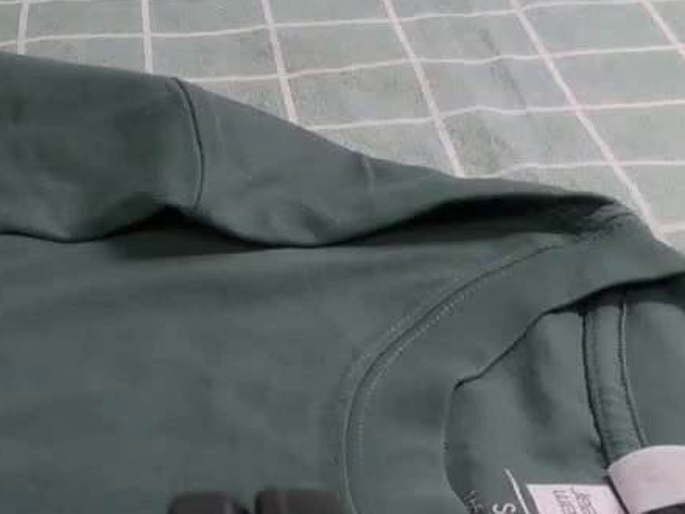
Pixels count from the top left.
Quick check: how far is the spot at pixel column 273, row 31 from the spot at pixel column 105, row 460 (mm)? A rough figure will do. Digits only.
242
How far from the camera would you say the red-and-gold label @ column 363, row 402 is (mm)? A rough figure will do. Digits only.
Not in frame
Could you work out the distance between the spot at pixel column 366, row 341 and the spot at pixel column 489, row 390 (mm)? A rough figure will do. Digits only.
36
